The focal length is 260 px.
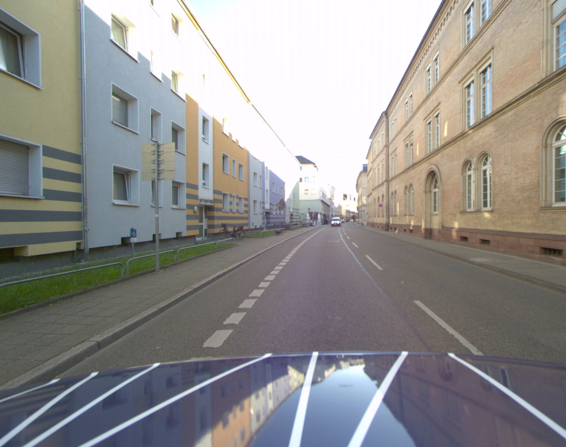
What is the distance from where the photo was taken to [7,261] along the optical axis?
721 cm

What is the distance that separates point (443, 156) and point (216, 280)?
1509 cm

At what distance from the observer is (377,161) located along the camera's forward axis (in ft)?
116

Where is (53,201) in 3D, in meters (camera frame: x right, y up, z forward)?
(-5.96, 0.60, 7.84)

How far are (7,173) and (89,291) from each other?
12.0 feet

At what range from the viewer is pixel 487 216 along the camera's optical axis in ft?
35.0

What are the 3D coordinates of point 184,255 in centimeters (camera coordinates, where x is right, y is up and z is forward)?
(-369, -123, 1078)

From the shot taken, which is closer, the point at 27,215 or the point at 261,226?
the point at 27,215

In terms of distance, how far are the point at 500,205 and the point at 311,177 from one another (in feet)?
187

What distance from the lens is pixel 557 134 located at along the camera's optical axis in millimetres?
7227

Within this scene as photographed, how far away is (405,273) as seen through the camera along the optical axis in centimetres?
755

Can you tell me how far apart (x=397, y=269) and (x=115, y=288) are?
7606 millimetres

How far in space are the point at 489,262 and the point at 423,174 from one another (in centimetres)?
1159

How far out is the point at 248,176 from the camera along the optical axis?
2445cm

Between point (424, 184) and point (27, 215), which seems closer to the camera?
point (27, 215)

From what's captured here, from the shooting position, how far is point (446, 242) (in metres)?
14.6

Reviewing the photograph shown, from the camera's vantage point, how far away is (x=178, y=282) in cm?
714

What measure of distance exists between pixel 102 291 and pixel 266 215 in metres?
25.9

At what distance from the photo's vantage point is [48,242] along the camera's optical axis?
770cm

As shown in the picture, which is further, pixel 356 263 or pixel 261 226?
pixel 261 226

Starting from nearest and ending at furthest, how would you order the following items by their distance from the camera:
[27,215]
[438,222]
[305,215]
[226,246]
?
[27,215]
[226,246]
[438,222]
[305,215]

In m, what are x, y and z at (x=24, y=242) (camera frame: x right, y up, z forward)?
(-6.07, -0.46, 7.17)

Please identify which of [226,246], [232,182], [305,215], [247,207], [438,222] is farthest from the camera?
[305,215]
